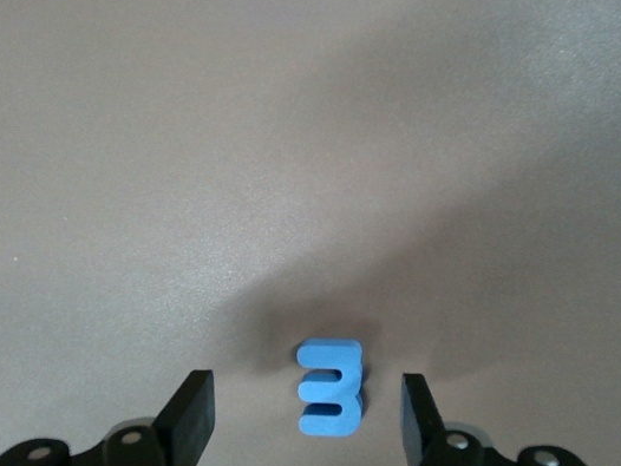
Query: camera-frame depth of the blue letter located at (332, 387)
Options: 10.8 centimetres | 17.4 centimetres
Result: 17.4 centimetres
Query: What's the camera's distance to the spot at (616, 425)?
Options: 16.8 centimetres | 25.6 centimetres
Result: 16.8 centimetres
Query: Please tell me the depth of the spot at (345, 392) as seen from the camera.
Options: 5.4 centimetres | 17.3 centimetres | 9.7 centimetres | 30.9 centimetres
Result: 17.3 centimetres
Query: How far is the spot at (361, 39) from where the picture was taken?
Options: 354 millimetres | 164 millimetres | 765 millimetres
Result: 164 millimetres
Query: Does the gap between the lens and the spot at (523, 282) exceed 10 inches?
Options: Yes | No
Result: No
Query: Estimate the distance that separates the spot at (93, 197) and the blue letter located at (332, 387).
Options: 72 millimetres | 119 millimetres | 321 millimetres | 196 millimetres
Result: 119 millimetres
